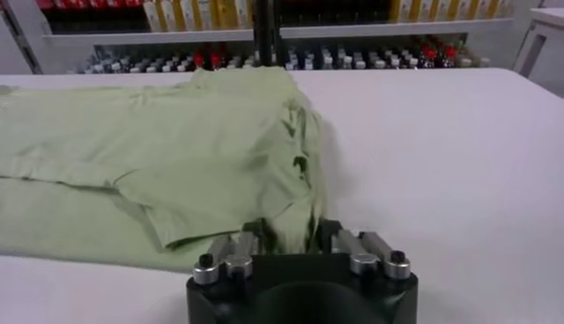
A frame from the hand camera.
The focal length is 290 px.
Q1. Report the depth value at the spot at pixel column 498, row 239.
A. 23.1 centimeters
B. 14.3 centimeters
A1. A. 23.1 centimeters

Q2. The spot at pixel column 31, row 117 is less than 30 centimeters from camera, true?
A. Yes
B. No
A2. B. No

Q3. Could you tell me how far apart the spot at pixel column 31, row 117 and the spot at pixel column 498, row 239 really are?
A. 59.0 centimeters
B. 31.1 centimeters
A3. A. 59.0 centimeters

